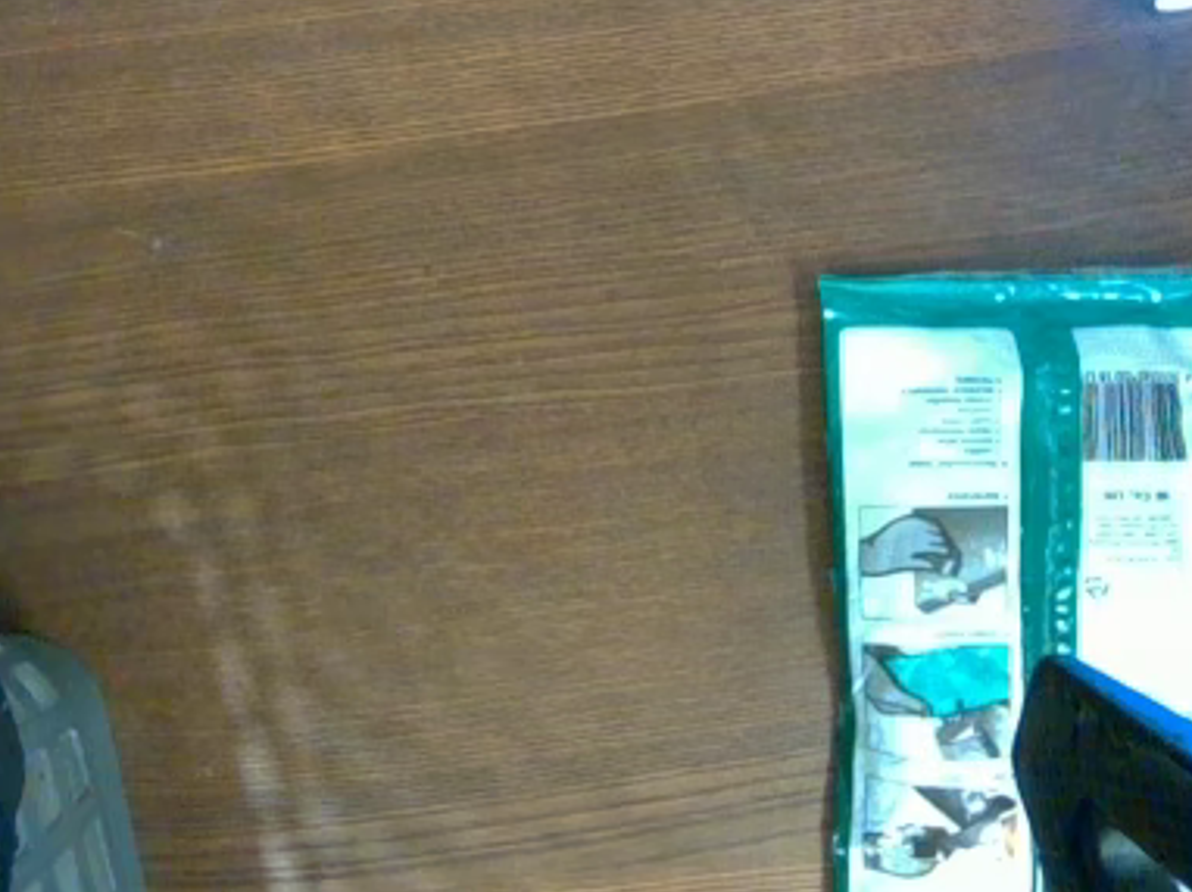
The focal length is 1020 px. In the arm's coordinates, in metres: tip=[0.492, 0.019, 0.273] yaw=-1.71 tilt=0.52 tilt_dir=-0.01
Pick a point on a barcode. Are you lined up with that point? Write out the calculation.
Barcode: pixel (1134, 435)
Going straight down, the gripper lands at: (580, 504)
Gap right in the picture ≈ 0.190 m
Gap up in the picture ≈ 0.027 m
Picture right, in the arm's axes = (cos(yaw), sin(yaw)) = (cos(-1.71), sin(-1.71)) = (-0.139, -0.990)
Picture up, in the arm's axes = (-sin(yaw), cos(yaw)) = (0.990, -0.139)
Move = gap right * picture right + gap up * picture up = 0.190 * (-0.139, -0.990) + 0.027 * (0.990, -0.139) = (0.000, -0.192) m
Target = tip + move = (0.492, 0.019) + (0.000, -0.192) = (0.492, -0.173) m
Distance to move = sqrt(0.000^2 + (-0.192)^2) = 0.192 m
Lined up (within 0.02 m)? 0.192 >= 0.02, so no
